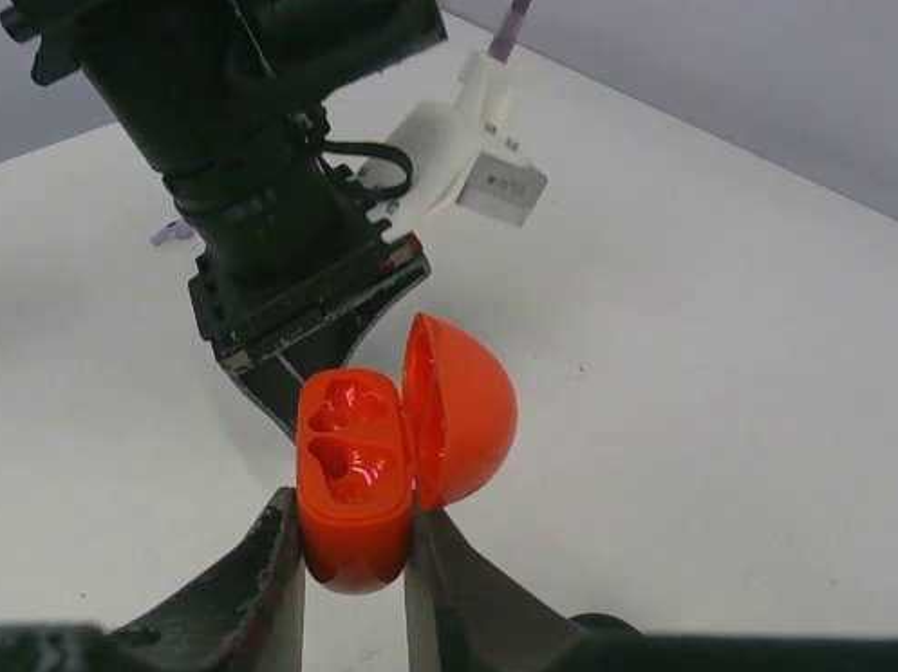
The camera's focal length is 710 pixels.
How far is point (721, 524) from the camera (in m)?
0.354
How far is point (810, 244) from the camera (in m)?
0.495
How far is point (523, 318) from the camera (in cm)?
45.7
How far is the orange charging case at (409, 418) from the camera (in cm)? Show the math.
True span: about 4.6 cm
Opposite edges: (302, 532), (479, 344)
Span in the image = sqrt((479 - 302)^2 + (532 - 344)^2) = 258 px
Distance from the camera = focal length * true span / span in the image = 710 * 4.6 / 258 = 12.7 cm
